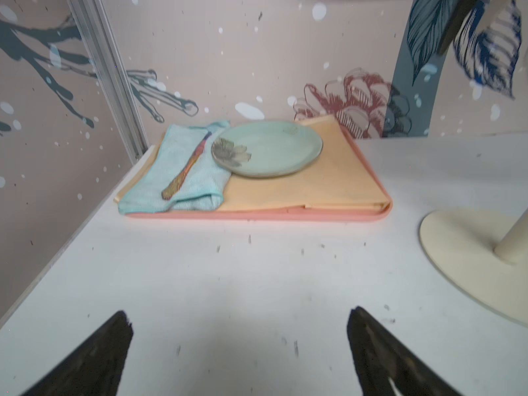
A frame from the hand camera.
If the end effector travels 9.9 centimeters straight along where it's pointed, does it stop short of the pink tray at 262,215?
yes
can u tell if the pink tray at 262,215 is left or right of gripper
Right, I think.
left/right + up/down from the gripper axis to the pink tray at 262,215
It's 3.7 centimeters right and 7.1 centimeters down.
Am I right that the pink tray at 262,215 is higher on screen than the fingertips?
Yes.
